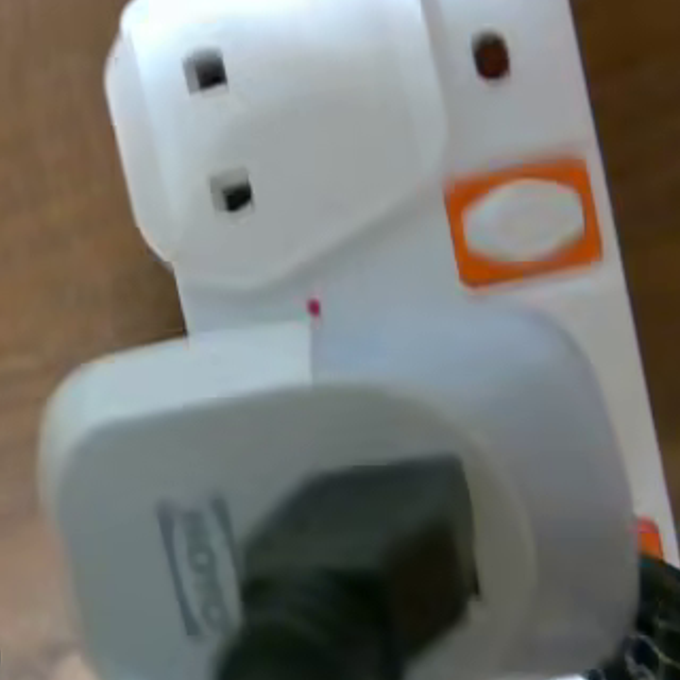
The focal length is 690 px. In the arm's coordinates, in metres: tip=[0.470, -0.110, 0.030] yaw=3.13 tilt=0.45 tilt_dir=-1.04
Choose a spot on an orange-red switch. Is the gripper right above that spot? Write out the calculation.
Orange-red switch: at (523, 219)
Where the gripper would land: (243, 621)
Error right in the image ≈ 0.036 m
Error up in the image ≈ 0.055 m
Image right, in the arm's axes = (cos(yaw), sin(yaw)) = (cos(3.13), sin(3.13)) = (-1.000, 0.012)
Image up, in the arm's axes = (-sin(yaw), cos(yaw)) = (-0.012, -1.000)
Move = error right × image right + error up × image up = 0.036 × (-1.000, 0.012) + 0.055 × (-0.012, -1.000) = (-0.037, -0.055) m
New position = tip + move = (0.470, -0.110) + (-0.037, -0.055) = (0.433, -0.165) m
Distance to move = √((-0.037)² + (-0.055)²) = 0.066 m
Lined up (within 0.02 m)? 0.066 ≥ 0.02, so no
